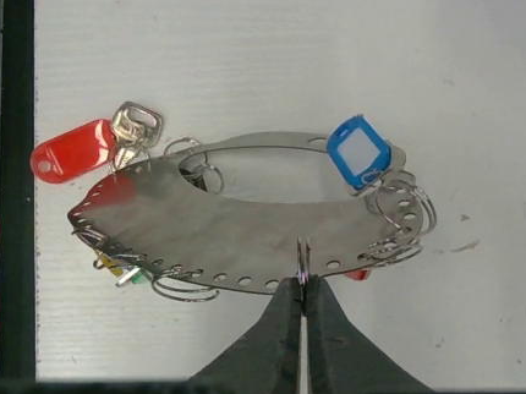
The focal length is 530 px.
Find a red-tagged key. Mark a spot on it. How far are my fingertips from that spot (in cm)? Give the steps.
Where the fingertips would meet: pixel (304, 291), depth ≈ 14.9 cm
Red-tagged key: pixel (72, 153), depth ≈ 27.7 cm
Forward = object depth − fingertip depth = 27.7 − 14.9 = 12.8 cm
Right of the fingertips ≈ -12.3 cm
Down from the fingertips ≈ -5.7 cm
Distance = √(forward² + right² + down²) = √(12.8² + (-12.3)² + (-5.7)²) = 18.6 cm
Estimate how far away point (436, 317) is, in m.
0.291
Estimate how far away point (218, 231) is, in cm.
17.5
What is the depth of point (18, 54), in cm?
28.2
